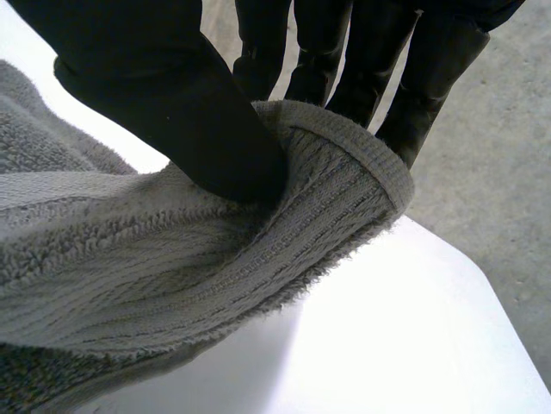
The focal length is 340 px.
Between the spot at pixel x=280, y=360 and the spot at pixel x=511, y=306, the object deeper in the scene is the spot at pixel x=511, y=306.
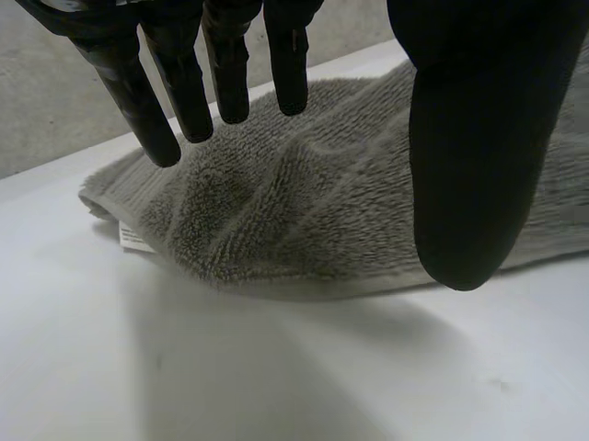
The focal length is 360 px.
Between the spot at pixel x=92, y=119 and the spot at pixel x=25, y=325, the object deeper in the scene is the spot at pixel x=92, y=119.
